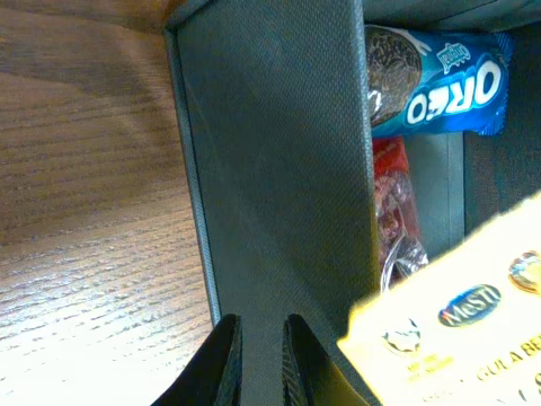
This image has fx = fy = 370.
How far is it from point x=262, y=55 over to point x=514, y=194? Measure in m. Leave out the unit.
0.21
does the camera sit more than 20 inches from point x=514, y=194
no
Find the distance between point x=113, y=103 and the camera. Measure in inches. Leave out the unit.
5
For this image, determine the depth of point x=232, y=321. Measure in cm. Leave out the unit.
9
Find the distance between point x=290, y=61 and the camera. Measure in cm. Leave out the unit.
8
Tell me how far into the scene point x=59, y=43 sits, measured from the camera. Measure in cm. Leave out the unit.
11
